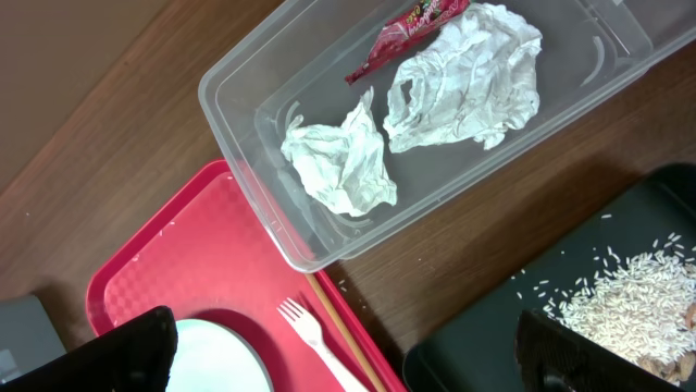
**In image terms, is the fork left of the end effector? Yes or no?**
Yes

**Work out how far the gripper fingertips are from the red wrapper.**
About 11.5 in

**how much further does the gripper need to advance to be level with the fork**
About 8.0 in

